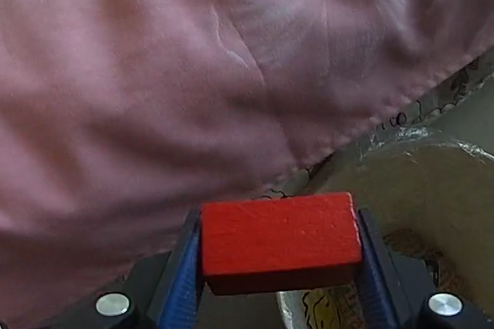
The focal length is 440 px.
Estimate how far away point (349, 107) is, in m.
0.26
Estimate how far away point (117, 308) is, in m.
0.07
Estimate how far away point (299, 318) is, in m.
0.36
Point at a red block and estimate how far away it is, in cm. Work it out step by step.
Location: (284, 244)
Endpoints: (201, 250), (359, 238)
Apparent span = √((359 − 201)² + (250 − 238)²) = 158 px
Physical span ≈ 3.9 cm
Depth = focal length × physical span / apparent span = 440 × 3.9 / 158 = 10.9 cm
